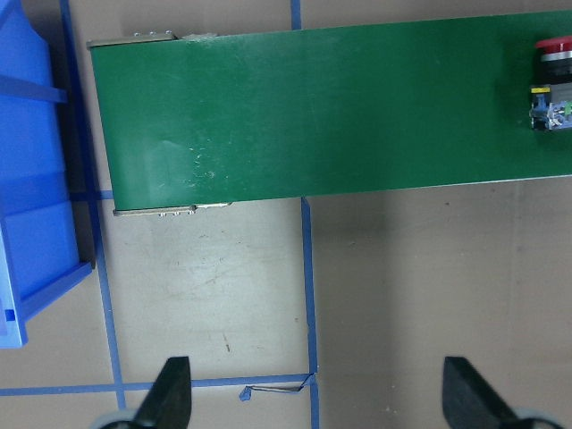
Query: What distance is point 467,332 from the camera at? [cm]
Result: 49.7 cm from the camera.
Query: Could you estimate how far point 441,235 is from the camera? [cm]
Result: Its depth is about 47.5 cm.
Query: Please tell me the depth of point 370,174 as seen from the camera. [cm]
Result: The camera is 39.3 cm from point 370,174.
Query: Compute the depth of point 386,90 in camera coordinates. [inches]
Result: Its depth is about 15.0 in.
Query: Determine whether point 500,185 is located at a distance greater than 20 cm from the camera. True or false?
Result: true
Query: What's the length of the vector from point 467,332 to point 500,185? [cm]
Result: Somewhere around 17.8 cm.
